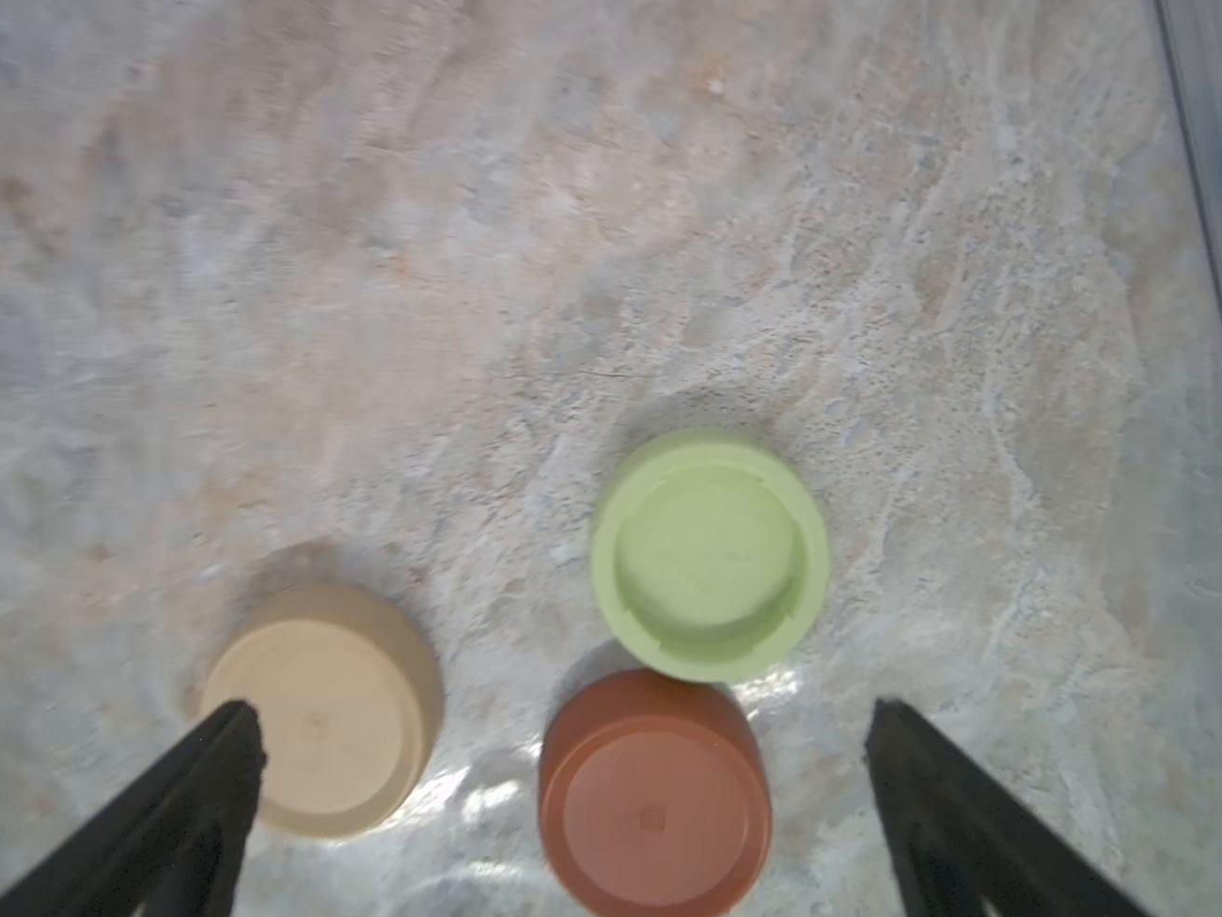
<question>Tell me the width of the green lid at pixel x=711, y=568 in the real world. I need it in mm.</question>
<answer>Probably around 80 mm.</answer>
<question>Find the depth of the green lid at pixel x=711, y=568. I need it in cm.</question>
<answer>Depth: 22.3 cm.</answer>
